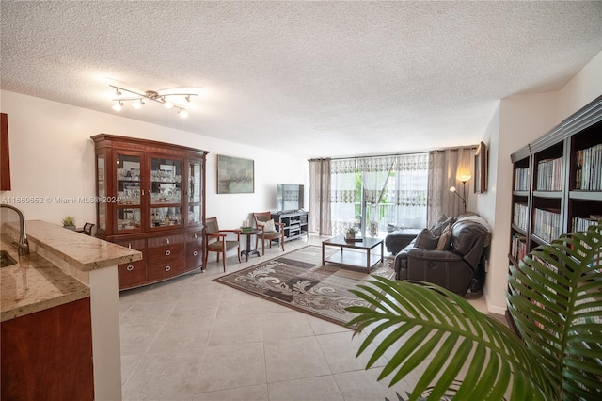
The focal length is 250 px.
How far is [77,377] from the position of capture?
1050mm

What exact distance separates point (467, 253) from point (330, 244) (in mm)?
2022

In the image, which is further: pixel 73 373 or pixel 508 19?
pixel 508 19

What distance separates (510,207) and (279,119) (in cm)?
293

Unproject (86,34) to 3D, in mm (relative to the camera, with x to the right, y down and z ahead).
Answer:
(-1399, -1081, 1600)

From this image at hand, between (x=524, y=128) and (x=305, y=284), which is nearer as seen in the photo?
(x=524, y=128)

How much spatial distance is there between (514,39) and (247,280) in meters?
3.68

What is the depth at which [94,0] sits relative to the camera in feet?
4.33

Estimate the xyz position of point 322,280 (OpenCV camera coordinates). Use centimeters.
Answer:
(31, 117, 361)

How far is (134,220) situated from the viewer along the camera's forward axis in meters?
3.26

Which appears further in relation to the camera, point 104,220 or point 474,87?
point 104,220

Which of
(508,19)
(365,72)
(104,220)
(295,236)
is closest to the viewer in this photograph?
(508,19)

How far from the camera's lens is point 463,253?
9.63ft

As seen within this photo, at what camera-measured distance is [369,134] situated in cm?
430

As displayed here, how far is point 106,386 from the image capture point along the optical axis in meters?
1.14

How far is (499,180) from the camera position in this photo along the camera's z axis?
8.80 ft

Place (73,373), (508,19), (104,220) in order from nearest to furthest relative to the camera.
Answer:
(73,373)
(508,19)
(104,220)

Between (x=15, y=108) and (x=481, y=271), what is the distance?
5.78 m

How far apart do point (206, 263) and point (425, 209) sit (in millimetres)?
4989

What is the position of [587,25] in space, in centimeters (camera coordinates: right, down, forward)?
(171, -104, 146)

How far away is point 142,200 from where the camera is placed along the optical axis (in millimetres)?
3293

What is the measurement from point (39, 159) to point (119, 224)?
107 cm

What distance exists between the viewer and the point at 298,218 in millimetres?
6480
